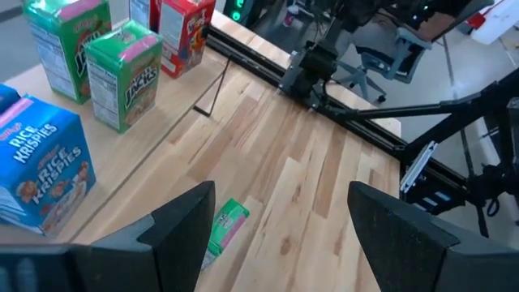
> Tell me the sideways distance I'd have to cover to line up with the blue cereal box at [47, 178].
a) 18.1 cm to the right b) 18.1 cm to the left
b) 18.1 cm to the left
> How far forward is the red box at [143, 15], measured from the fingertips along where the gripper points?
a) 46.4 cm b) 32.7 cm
b) 32.7 cm
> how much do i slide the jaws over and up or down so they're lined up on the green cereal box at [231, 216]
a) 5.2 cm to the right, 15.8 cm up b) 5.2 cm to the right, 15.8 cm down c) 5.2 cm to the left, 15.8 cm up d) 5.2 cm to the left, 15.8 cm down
d) 5.2 cm to the left, 15.8 cm down
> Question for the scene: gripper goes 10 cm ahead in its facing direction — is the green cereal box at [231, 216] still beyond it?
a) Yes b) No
a) Yes
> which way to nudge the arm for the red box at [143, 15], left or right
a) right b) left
b) left
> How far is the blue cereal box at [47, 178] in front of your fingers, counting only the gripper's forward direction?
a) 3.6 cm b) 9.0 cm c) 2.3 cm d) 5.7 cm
b) 9.0 cm
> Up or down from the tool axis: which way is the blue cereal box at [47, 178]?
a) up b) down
b) down
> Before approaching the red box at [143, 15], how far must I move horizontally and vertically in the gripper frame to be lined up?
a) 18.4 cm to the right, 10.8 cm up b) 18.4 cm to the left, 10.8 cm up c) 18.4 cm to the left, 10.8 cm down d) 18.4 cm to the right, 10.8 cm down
b) 18.4 cm to the left, 10.8 cm up
